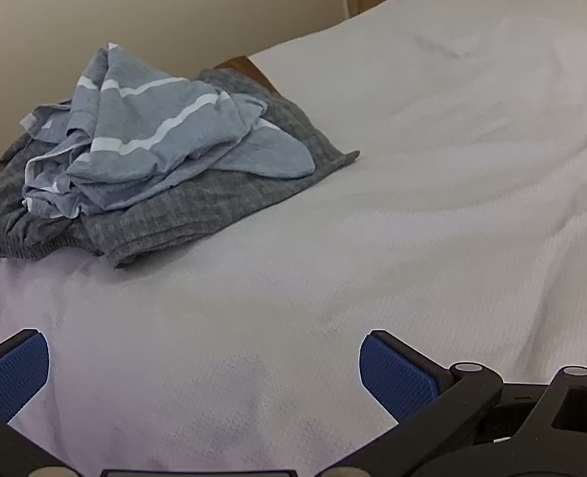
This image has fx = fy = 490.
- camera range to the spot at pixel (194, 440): 26.1 centimetres
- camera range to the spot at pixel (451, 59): 72.3 centimetres
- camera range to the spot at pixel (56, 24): 126.1 centimetres
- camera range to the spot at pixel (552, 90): 61.0 centimetres
